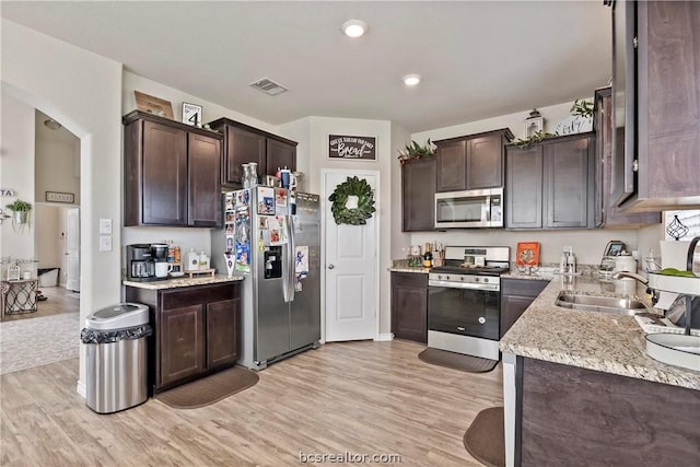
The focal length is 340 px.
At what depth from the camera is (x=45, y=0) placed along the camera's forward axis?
220 cm

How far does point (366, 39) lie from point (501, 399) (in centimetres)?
301

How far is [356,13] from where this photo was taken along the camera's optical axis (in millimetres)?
2312

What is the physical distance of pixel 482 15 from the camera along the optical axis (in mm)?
2324

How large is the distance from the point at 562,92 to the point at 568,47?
3.30ft

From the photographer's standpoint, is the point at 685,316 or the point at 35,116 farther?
the point at 35,116

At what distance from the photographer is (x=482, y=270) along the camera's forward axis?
3.81m

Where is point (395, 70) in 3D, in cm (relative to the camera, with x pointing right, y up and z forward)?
(41, 147, 310)

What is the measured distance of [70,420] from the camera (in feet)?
7.96

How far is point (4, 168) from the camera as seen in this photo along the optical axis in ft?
20.1

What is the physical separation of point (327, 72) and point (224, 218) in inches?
69.6

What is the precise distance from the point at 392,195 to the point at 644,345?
345 centimetres

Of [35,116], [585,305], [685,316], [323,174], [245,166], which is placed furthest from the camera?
[35,116]

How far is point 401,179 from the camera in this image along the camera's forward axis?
4.70 meters

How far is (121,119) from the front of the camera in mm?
3023

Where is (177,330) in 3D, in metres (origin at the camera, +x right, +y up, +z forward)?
(-1.46, -0.83, 2.91)

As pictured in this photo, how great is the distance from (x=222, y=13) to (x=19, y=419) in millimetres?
3161

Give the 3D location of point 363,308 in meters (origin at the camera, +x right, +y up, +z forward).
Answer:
(0.17, -0.95, 4.34)

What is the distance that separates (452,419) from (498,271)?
5.97ft

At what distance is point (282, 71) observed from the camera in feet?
10.3

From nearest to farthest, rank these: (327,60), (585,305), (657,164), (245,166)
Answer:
(657,164), (585,305), (327,60), (245,166)

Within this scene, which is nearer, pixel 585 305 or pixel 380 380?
pixel 585 305

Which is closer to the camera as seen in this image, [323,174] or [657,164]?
[657,164]
